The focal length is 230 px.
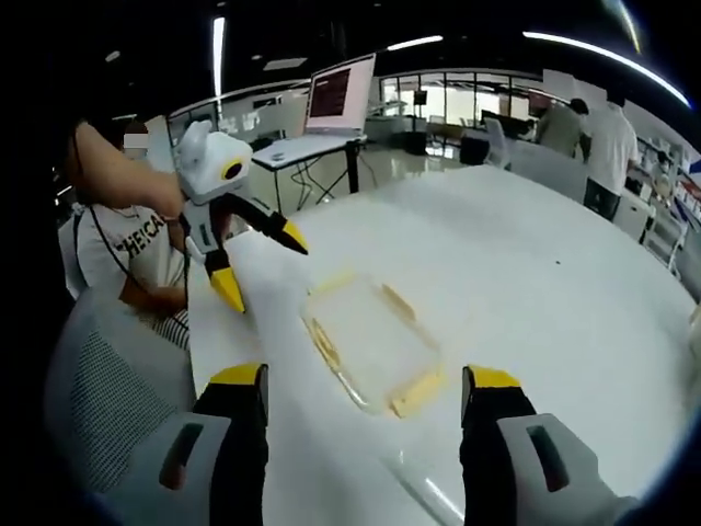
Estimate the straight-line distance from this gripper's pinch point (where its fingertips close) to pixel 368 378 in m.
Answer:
0.104

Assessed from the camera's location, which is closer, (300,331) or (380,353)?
(380,353)

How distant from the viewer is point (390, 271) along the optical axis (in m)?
0.344

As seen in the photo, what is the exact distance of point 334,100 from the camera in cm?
56.5

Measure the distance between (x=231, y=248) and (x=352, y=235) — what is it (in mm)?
256

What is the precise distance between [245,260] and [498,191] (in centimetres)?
73.0

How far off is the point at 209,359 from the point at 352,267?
0.809ft

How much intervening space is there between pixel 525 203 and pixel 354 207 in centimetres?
51.3

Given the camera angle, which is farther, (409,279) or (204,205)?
(409,279)

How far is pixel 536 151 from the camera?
82.5 centimetres

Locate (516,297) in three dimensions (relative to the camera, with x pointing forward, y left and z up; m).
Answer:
(0.279, -0.228, -0.044)

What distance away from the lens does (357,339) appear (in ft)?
0.834

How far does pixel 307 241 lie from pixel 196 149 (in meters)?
0.281

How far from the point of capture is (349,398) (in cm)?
20.0

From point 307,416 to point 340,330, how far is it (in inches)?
4.32

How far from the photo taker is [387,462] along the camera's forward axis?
146mm

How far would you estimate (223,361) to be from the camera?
0.764 ft

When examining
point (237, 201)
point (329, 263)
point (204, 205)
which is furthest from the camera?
point (329, 263)

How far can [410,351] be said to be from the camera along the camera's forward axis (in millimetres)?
237

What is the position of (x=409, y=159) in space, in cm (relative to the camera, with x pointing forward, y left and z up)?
(391.0, -92.9, 199.5)

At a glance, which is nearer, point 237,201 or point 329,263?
point 237,201

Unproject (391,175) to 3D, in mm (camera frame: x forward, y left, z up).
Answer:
(3206, -479, 1340)

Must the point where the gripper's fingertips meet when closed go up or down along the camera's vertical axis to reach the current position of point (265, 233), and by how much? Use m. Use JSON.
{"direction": "up", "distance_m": 0.097}

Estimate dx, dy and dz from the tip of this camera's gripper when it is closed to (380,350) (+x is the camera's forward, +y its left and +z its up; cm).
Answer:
(11.4, -1.2, -3.5)

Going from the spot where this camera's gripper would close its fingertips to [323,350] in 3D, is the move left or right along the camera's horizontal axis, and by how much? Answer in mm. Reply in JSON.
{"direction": "left", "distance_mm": 50}

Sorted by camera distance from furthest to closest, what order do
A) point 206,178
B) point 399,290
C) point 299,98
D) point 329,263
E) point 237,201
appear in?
point 299,98
point 329,263
point 399,290
point 237,201
point 206,178

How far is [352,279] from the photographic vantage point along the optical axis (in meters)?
0.335
